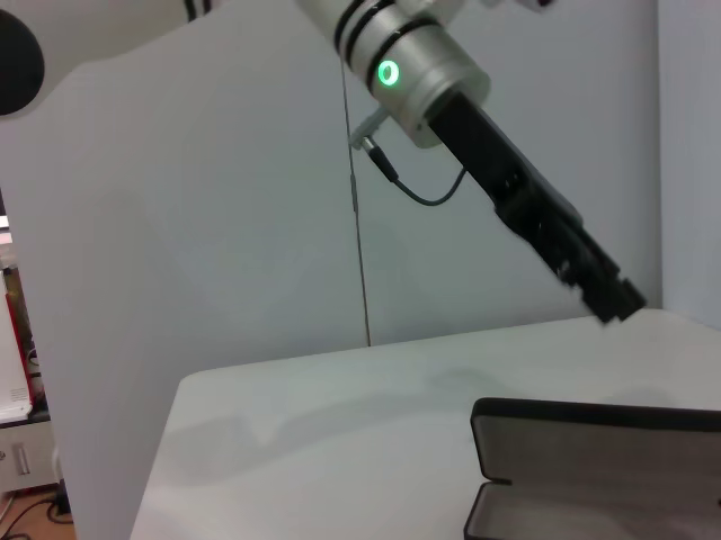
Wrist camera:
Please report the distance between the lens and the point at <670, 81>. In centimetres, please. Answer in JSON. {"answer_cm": 75.6}
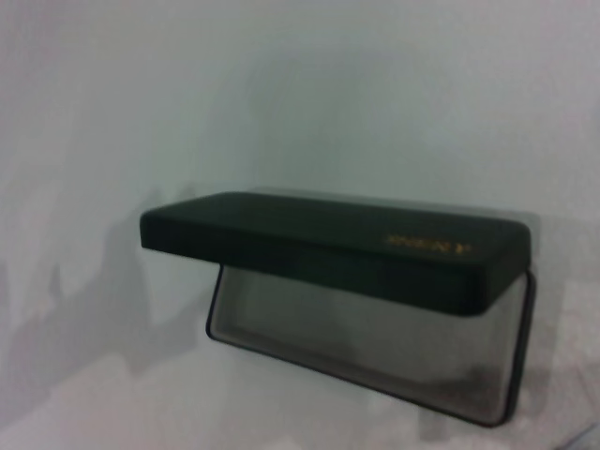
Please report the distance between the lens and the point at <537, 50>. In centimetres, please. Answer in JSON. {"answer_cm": 25.3}
